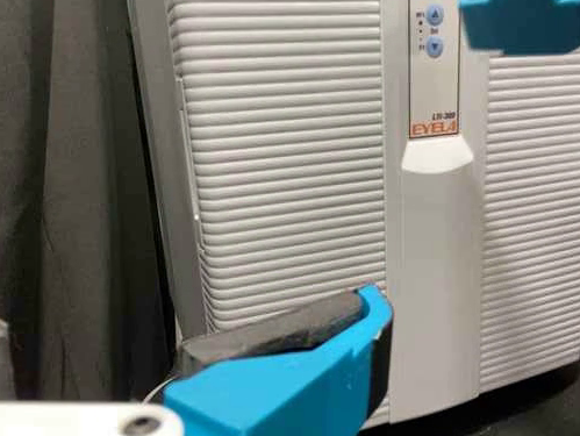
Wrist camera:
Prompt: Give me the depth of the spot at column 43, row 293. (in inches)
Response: 31 inches

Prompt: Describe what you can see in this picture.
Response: A pale grey appliance with horizontal ridges and a narrow EYELA control panel stands beside dark drapery, with blue and black gripper parts in the foreground.

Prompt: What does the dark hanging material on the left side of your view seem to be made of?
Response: Dark fabric

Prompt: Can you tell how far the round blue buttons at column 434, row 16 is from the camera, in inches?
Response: 13 inches

